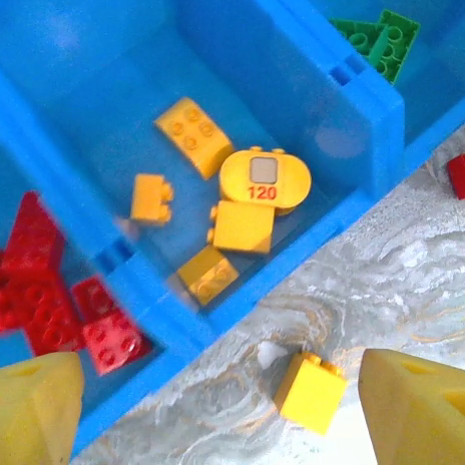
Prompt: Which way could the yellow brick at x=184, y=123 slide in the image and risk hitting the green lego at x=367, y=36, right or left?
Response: right

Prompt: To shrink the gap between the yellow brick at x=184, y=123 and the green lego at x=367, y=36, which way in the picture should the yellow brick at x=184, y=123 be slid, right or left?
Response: right

